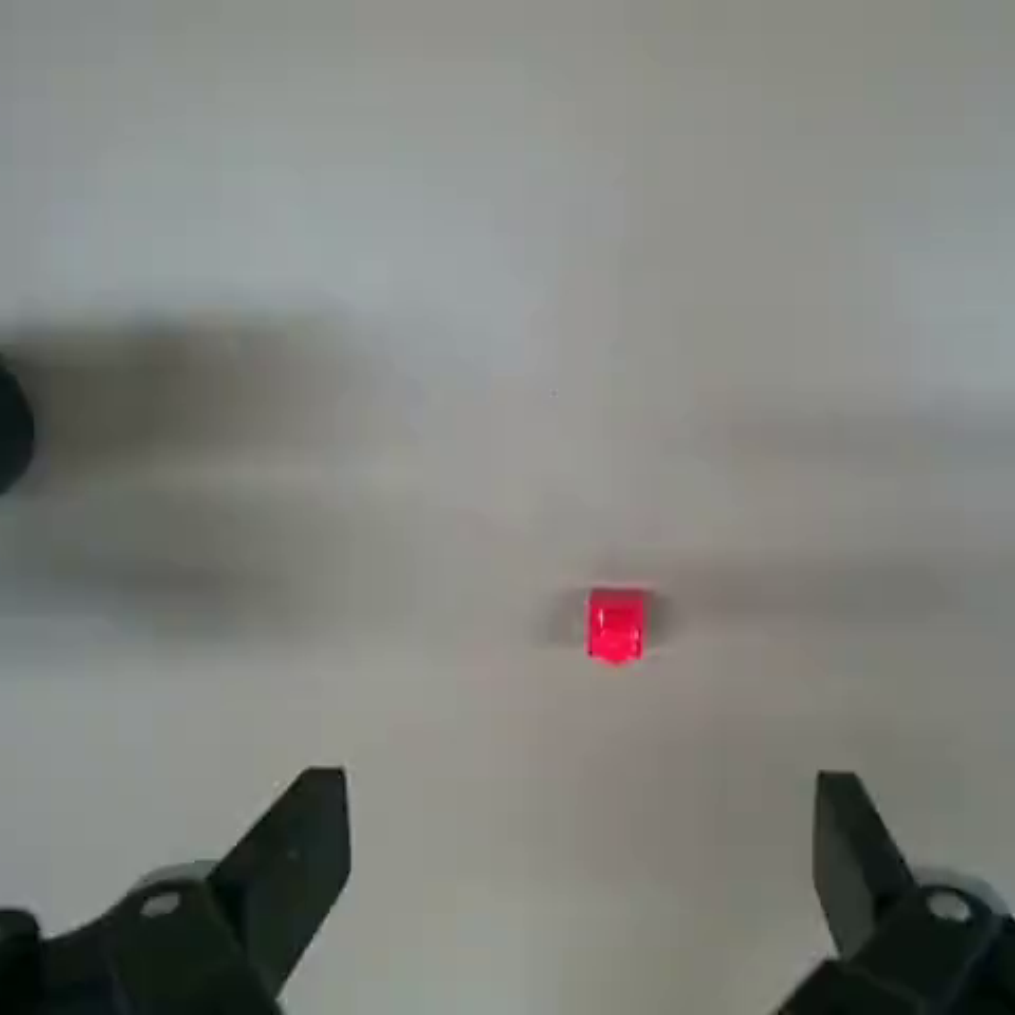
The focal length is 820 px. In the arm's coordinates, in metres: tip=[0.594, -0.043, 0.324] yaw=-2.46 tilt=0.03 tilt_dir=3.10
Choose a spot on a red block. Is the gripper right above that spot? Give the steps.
Red block: pixel (614, 624)
Spot straight below the gripper: (610, 523)
Gap right in the picture ~ 0.002 m
Gap up in the picture ~ -0.053 m
Picture right, in the arm's axes = (cos(yaw), sin(yaw)) = (cos(-2.46), sin(-2.46)) = (-0.777, -0.630)
Picture up, in the arm's axes = (-sin(yaw), cos(yaw)) = (0.630, -0.777)
Move = gap right * picture right + gap up * picture up = 0.002 * (-0.777, -0.630) + (-0.053) * (0.630, -0.777) = (-0.035, 0.040) m
New position = tip + move = (0.594, -0.043) + (-0.035, 0.040) = (0.559, -0.003) m
Distance to move = sqrt((-0.035)**2 + 0.040**2) = 0.053 m
Lined up (within 0.02 m)? 0.053 >= 0.02, so no
